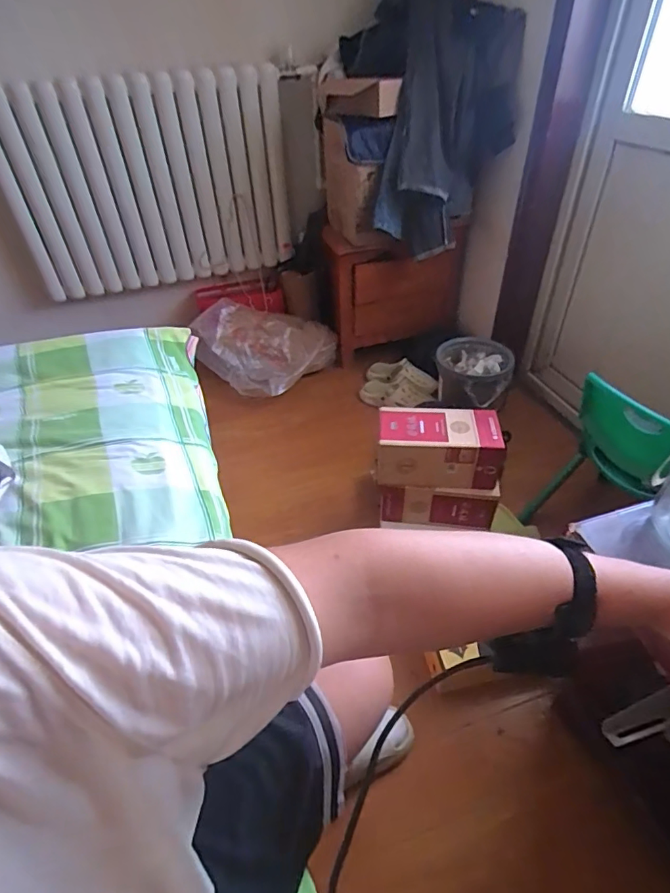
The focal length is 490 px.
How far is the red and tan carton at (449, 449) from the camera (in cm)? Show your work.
Opposite edges: (377, 447), (507, 450)
Physical size ≈ 30.7 cm
Size in the image = √((507 - 377)² + (450 - 447)²) = 130 px
Distance from the camera = focal length × physical size / size in the image = 490 × 30.7 / 130 = 115.7 cm
